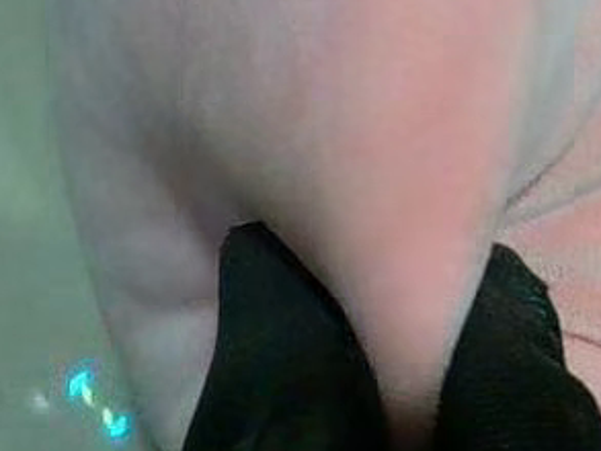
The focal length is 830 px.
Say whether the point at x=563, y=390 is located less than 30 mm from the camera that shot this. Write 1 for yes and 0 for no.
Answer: 0
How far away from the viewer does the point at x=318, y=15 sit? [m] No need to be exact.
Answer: 0.08 m
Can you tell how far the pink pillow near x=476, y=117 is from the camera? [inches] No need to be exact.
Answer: 3 in
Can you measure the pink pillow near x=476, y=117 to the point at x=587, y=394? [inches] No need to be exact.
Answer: 1 in
